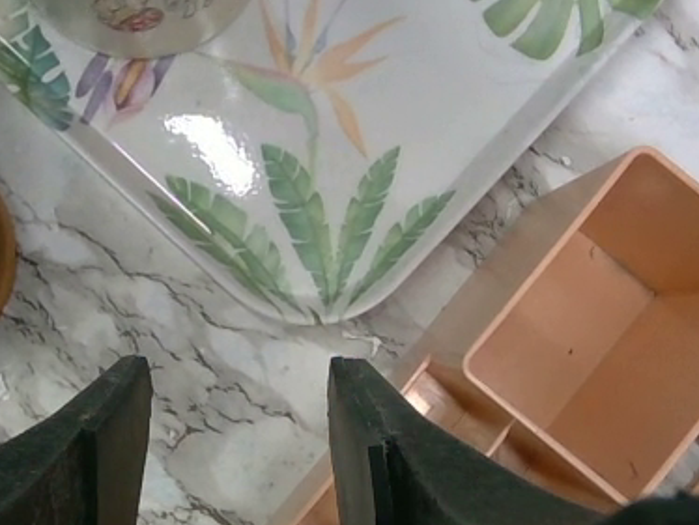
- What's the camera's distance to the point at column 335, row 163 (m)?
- About 0.295 m from the camera.
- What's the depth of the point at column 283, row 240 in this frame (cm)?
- That's 29.1 cm.
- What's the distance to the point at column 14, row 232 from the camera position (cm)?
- Roughly 28.4 cm.
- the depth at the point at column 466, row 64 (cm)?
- About 30.2 cm.
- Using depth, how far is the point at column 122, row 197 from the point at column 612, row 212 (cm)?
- 18.5 cm
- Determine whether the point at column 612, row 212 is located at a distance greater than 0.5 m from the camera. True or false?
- false
